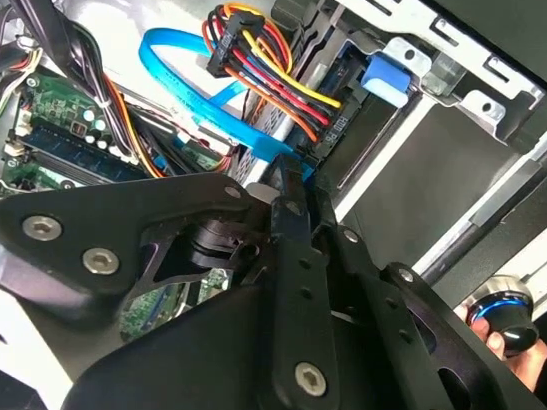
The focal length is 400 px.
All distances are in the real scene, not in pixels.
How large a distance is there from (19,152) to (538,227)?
323 mm

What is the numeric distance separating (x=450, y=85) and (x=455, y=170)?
65 millimetres

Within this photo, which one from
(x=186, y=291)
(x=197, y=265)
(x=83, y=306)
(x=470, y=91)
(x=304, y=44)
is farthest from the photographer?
(x=186, y=291)

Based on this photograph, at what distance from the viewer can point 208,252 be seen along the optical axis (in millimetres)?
112

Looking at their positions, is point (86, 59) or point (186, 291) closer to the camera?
point (86, 59)

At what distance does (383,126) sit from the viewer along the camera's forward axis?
15.3 centimetres

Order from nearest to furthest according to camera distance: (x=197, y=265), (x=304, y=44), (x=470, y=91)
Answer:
(x=197, y=265) < (x=470, y=91) < (x=304, y=44)

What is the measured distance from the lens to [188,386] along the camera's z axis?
0.061m

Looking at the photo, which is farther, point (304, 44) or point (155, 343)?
point (304, 44)

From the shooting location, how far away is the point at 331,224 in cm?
12.9

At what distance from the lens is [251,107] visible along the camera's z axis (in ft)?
0.824

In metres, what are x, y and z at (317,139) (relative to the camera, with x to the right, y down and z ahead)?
(0.017, -0.025, 0.150)

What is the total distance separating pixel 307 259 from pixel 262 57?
81 millimetres

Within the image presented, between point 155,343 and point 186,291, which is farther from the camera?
point 186,291

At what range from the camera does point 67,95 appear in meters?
0.283

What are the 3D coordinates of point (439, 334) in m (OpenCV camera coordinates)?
(0.044, 0.034, 0.105)

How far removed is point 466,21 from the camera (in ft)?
0.376

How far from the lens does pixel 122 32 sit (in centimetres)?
27.7

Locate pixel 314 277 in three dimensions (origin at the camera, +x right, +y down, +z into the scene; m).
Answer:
(0.009, 0.016, 0.088)

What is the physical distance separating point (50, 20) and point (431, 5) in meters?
0.149

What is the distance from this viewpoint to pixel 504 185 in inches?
5.92

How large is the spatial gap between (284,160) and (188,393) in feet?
0.321

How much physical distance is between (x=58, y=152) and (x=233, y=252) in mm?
220
